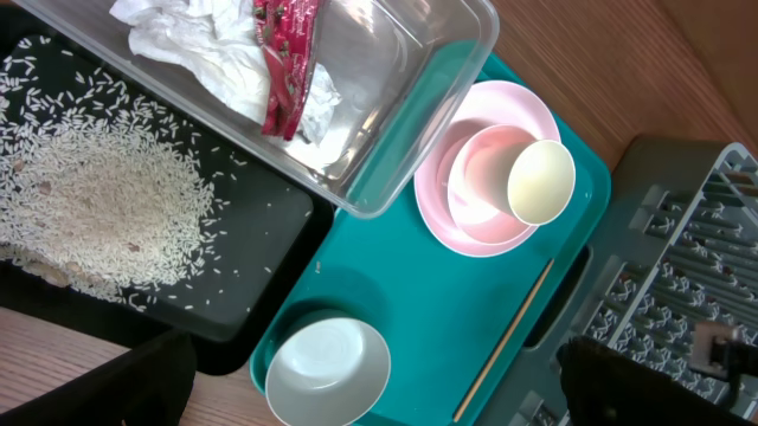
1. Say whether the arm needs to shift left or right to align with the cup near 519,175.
right
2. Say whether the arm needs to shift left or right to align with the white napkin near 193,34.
left
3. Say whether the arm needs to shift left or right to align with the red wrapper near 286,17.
left
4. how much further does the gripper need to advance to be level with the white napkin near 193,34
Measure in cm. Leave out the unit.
23.4
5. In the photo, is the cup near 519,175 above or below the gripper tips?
above
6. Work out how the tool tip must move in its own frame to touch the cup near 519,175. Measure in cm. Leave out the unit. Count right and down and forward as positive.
[12.1, 4.5, 24.5]
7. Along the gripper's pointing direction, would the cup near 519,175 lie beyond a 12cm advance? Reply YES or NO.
YES
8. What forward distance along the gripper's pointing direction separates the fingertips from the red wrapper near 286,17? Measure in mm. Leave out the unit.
245
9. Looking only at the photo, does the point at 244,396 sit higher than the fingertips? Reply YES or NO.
NO
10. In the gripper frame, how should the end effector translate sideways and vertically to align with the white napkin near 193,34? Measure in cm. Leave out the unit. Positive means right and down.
[-13.5, -6.7]
